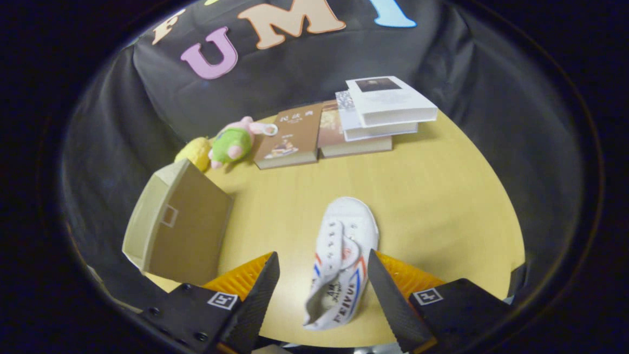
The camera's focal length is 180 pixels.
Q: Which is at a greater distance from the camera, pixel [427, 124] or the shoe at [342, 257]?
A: pixel [427, 124]
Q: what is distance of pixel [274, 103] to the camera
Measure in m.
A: 0.740 m
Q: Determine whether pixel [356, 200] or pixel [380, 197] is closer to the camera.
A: pixel [356, 200]
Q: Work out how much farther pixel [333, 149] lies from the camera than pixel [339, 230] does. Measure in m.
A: 0.163 m
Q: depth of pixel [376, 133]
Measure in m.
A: 0.351 m
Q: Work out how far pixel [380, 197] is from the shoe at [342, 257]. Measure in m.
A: 0.153 m
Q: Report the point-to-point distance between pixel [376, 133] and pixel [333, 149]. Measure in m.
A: 0.103 m
